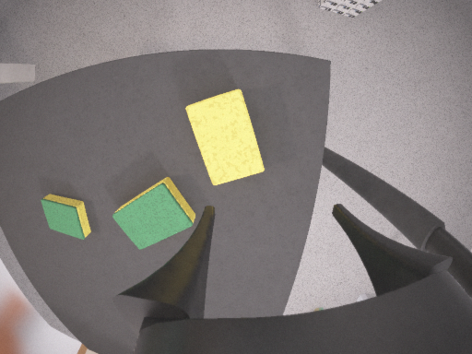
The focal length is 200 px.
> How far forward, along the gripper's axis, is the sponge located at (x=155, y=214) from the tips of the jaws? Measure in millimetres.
119 millimetres in the pointing direction.
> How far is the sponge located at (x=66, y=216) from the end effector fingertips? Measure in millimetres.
Something like 344 millimetres.
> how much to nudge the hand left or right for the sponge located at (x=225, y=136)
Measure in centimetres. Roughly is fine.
That's 3 centimetres left.
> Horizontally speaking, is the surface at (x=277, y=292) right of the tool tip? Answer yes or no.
Yes.
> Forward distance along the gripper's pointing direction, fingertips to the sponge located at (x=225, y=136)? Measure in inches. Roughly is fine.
4 inches along the approach axis.
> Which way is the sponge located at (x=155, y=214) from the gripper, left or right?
Left!
